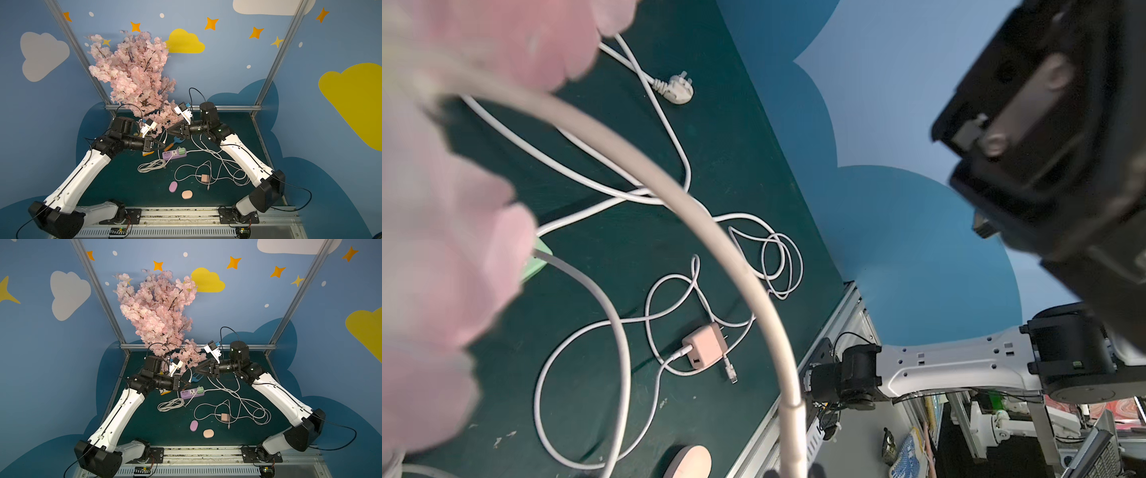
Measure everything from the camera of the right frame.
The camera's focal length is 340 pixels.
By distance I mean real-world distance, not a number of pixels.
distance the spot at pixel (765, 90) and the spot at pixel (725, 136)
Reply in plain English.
Somewhere around 195 millimeters.
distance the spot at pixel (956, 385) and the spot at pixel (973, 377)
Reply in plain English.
Somewhere around 27 millimeters.
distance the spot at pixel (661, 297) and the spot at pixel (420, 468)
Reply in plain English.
Somewhere around 226 millimeters.
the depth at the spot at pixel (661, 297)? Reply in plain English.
The camera is 412 millimeters from the spot at pixel (661, 297).
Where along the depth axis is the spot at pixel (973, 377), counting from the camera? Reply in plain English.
Approximately 383 millimeters.
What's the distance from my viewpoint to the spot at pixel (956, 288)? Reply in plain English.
It's 669 millimeters away.
